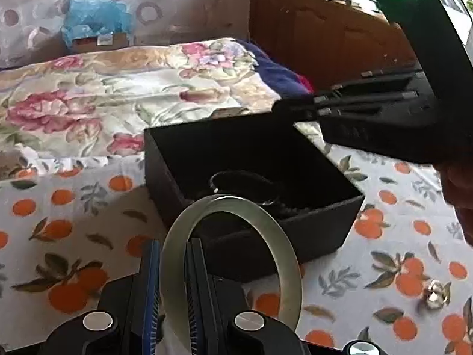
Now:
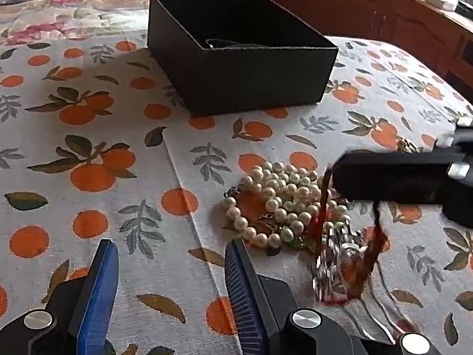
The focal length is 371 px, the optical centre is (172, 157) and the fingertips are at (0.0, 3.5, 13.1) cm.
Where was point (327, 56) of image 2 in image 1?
[351, 208]
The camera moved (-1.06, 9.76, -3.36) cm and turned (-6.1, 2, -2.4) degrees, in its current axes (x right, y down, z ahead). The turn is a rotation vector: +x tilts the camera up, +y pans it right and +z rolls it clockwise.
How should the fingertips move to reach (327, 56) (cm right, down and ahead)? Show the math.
Match in image 1: (351, 208)
Lens distortion: too large to triangulate
Depth by eye ~ 27.6 cm
Right of the camera ~ 12.7 cm
Down from the camera ~ -8.3 cm
From the fingertips = (right, down, depth) - fingertips = (12.7, -8.3, 27.6) - (0.0, 3.5, 13.1) = (12.7, -11.8, 14.5) cm
Would the fingertips close on that exact spot? no
